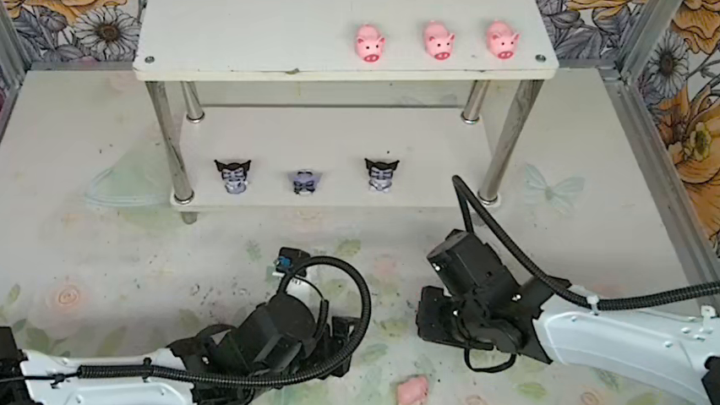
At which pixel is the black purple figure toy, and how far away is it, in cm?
(380, 174), 94.2 cm
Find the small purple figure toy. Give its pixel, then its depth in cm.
(303, 183), 94.0 cm
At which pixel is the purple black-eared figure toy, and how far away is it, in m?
(235, 181), 0.942 m
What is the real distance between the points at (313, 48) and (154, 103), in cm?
20.7
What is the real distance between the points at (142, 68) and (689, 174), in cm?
94.9
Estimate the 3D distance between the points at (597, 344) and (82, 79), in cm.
97.4
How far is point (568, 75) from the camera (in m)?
1.232
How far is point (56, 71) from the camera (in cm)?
125.1
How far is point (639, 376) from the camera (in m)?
0.552
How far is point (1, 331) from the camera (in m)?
0.482
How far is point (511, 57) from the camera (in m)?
0.755
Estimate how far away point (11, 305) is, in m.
0.922
